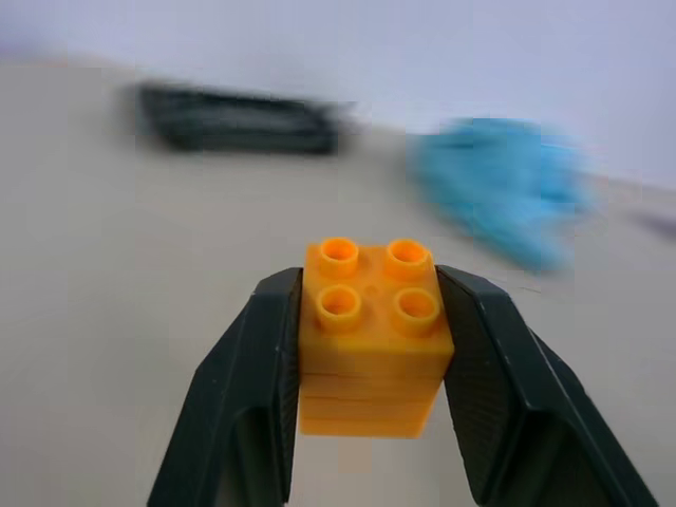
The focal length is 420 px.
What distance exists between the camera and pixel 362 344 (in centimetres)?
8.1

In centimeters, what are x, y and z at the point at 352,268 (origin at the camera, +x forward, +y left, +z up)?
(9.4, -0.3, -0.3)

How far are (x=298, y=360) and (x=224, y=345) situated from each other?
0.063 ft

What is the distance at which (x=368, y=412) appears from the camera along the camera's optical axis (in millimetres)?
97

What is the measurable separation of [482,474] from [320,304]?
0.041 metres

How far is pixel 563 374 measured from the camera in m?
0.063

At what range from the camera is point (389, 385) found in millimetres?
89

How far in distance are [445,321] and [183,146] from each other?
1.168ft

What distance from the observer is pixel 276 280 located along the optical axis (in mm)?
86

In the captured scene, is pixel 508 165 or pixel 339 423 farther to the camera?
pixel 508 165

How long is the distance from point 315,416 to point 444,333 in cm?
3.8

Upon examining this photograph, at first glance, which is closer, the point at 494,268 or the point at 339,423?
the point at 339,423

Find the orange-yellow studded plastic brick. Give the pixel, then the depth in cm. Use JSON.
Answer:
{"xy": [371, 343], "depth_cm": 8.1}

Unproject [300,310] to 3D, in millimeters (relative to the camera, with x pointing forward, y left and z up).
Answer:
(86, 8, -11)

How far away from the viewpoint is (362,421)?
10.0 centimetres

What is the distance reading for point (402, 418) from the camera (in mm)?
99

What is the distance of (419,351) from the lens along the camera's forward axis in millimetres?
80

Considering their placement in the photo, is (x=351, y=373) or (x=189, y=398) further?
(x=351, y=373)
